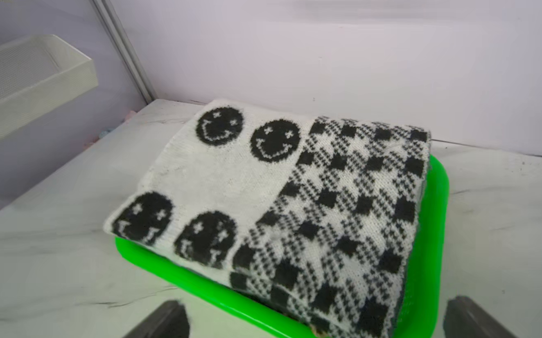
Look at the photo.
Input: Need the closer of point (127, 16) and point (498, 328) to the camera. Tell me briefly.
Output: point (498, 328)
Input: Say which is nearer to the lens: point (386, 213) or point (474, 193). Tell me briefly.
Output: Should be point (386, 213).
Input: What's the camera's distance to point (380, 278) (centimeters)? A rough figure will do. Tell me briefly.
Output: 21 cm.
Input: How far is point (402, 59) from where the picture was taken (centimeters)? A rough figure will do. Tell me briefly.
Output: Depth: 44 cm.
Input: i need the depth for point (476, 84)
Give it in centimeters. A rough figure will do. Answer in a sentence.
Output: It's roughly 40 cm from the lens.
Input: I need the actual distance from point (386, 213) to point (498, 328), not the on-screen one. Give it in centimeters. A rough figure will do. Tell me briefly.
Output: About 18 cm apart.
